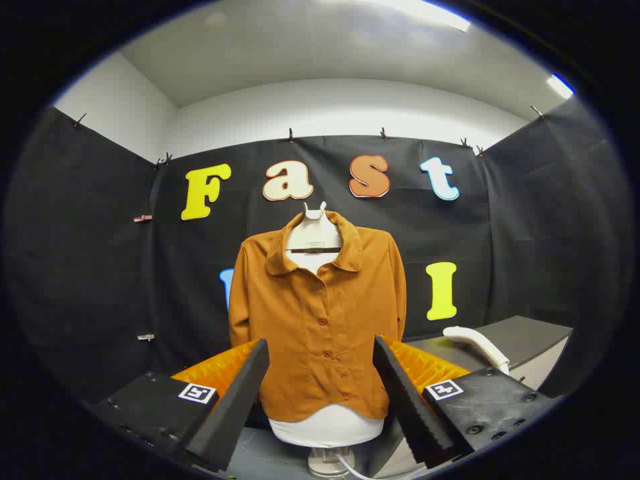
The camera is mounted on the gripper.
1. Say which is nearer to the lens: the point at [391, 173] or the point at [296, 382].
the point at [296, 382]
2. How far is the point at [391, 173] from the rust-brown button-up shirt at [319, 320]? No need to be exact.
around 35 inches
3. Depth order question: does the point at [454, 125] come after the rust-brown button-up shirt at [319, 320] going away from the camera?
yes
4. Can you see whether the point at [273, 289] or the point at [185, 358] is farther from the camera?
the point at [185, 358]
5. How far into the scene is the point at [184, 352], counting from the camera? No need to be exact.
around 31 inches
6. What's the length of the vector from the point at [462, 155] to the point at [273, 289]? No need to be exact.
around 53 inches
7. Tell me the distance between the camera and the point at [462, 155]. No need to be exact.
around 41 inches
